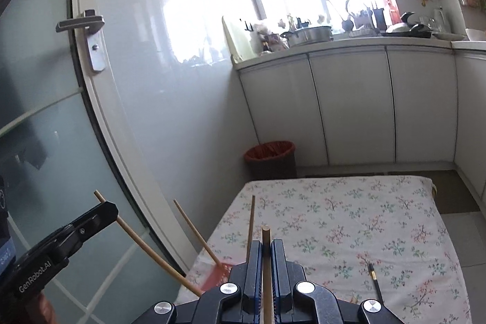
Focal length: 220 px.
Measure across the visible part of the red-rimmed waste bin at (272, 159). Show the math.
Real size ≈ 24.8 cm
Edges: (244, 162), (294, 159)
Size in the image = √((294 − 244)² + (162 − 159)²) = 50 px
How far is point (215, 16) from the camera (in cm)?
83.9
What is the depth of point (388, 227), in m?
0.437
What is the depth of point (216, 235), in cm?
57.7
